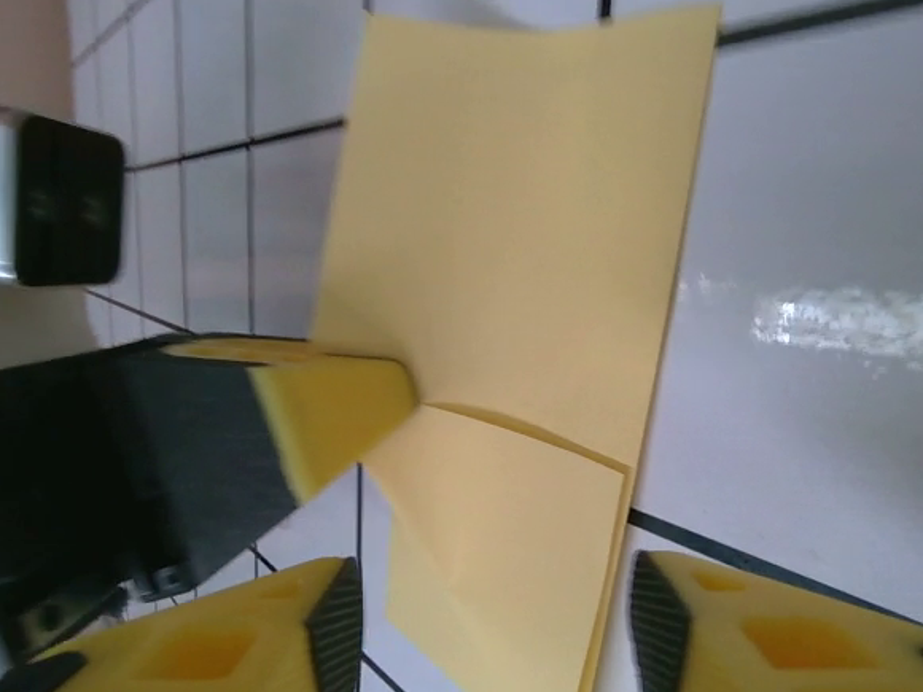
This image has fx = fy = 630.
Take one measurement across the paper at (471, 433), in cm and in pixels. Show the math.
Real size: about 18.9 cm
Opposite edges: (434, 658), (539, 34)
Size in pixels = sqrt((539 - 434)^2 + (658 - 34)^2) = 633 px
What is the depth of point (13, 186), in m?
0.146
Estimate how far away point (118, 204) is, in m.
0.182
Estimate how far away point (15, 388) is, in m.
0.138
